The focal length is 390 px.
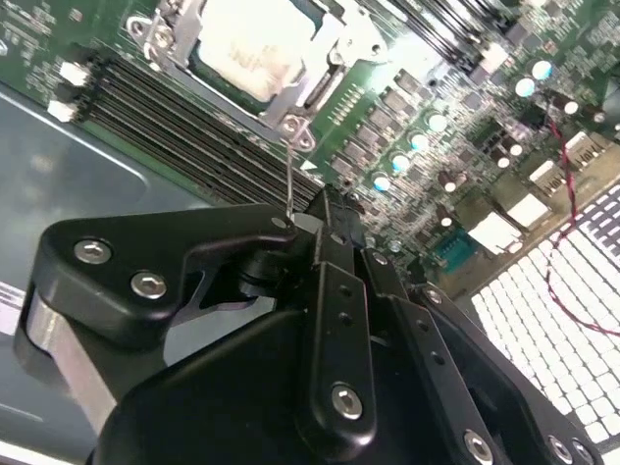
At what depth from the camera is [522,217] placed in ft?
0.63

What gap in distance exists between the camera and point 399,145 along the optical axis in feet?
0.67

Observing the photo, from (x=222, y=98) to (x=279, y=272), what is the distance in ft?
0.38

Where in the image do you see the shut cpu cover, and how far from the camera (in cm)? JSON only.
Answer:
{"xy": [337, 52], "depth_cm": 17.5}

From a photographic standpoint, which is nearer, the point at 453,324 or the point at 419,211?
the point at 453,324

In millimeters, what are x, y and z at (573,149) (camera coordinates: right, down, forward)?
(127, -40, 186)

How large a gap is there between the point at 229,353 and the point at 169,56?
0.512 ft

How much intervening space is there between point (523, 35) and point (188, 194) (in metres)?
0.18

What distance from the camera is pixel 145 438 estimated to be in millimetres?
50

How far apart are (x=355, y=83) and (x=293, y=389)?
0.513 feet

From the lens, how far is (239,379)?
0.07 meters

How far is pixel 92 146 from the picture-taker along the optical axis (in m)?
0.20

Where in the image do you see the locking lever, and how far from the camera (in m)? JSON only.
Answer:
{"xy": [290, 175], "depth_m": 0.212}

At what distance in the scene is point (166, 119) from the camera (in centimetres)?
19.7

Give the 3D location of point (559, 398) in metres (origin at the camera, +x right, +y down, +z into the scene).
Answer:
(0.096, 0.064, 0.148)

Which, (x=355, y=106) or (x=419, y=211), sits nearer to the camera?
(x=355, y=106)

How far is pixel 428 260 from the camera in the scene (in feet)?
0.79

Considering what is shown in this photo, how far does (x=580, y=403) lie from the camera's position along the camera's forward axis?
0.463ft

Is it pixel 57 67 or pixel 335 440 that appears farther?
pixel 57 67
